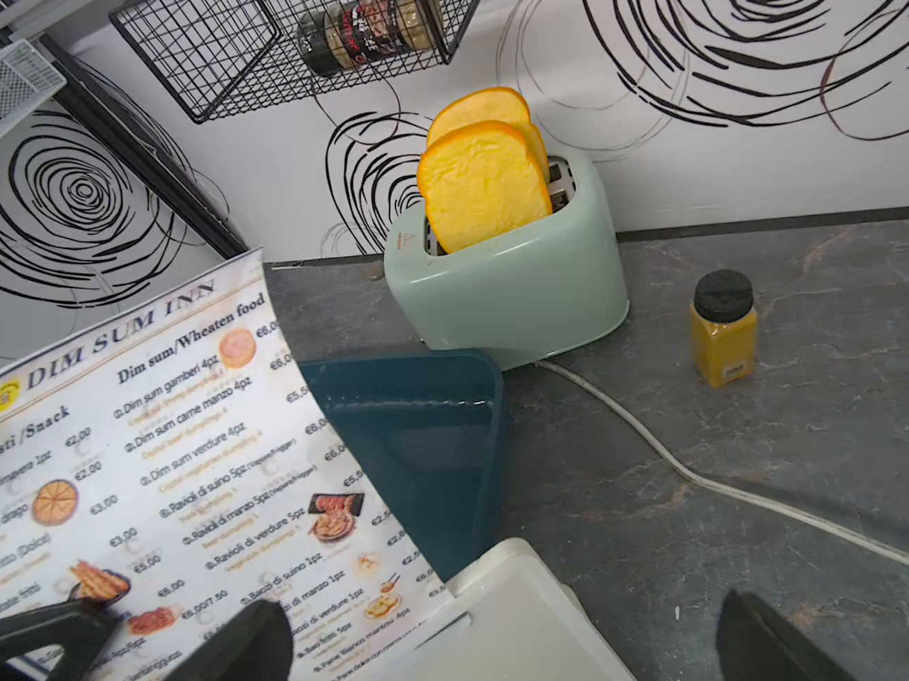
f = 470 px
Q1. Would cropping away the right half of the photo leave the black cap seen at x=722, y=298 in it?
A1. no

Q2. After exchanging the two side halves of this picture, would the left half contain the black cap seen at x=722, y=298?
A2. yes

